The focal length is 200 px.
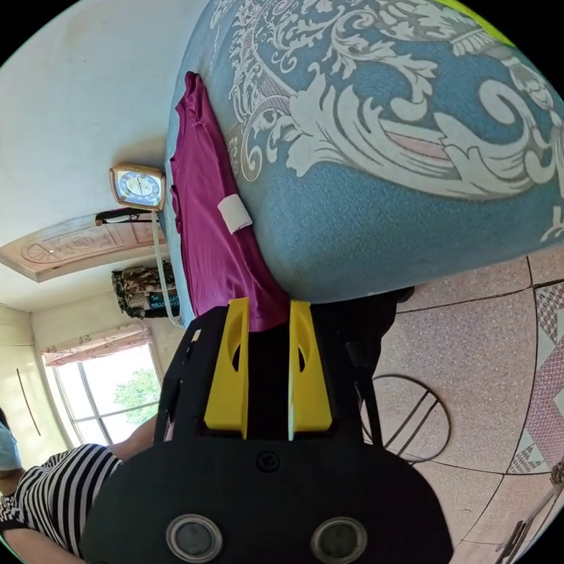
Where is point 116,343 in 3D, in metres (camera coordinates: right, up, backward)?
(-2.865, -0.991, -2.602)

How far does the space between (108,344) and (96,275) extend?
1.316 meters

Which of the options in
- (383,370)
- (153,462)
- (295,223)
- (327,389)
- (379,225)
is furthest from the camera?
(383,370)

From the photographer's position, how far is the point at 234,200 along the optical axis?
0.665 feet

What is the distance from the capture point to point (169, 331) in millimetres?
3169

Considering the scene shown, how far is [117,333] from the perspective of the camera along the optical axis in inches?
103.76

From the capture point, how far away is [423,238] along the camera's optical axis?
88 mm

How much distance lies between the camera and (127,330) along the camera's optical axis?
2.739 meters

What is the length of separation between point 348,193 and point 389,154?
0.032 m

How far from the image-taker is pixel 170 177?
0.876 m

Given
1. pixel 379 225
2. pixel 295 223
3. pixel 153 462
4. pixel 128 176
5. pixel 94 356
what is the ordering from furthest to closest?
pixel 94 356
pixel 128 176
pixel 295 223
pixel 379 225
pixel 153 462

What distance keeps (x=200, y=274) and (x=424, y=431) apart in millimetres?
1009

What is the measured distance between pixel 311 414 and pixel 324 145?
139 millimetres

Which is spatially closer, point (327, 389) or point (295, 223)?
point (327, 389)

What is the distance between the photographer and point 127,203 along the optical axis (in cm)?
118.5

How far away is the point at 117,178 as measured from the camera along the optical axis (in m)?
0.948

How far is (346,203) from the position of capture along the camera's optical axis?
0.109 meters

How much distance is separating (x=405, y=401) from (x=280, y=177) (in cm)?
88.8

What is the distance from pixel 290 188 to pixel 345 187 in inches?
2.05

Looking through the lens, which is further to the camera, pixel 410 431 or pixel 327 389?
pixel 410 431

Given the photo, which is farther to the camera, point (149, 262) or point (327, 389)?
point (149, 262)

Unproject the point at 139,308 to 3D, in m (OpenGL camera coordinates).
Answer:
(-2.064, -0.328, -2.423)

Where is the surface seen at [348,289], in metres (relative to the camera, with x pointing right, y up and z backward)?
(0.056, -0.005, -0.163)
